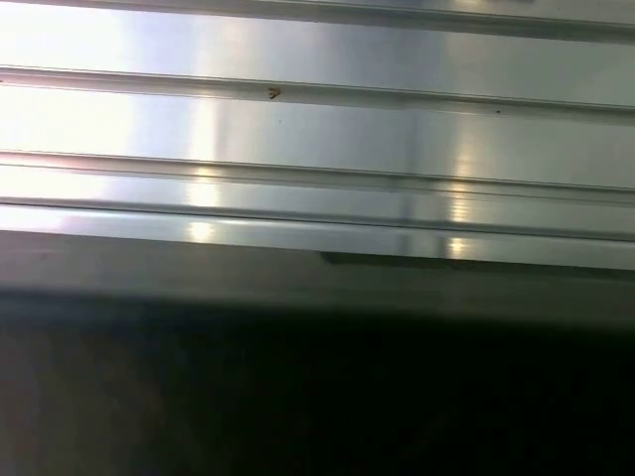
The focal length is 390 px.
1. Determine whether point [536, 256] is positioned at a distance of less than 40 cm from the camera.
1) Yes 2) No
1
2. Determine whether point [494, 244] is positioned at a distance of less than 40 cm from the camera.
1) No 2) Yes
2
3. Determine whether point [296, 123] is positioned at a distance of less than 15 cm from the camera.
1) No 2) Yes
1
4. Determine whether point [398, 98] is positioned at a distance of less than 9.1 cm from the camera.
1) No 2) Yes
1
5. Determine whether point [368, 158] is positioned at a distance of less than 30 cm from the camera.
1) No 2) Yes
2
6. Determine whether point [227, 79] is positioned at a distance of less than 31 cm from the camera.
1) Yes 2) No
1
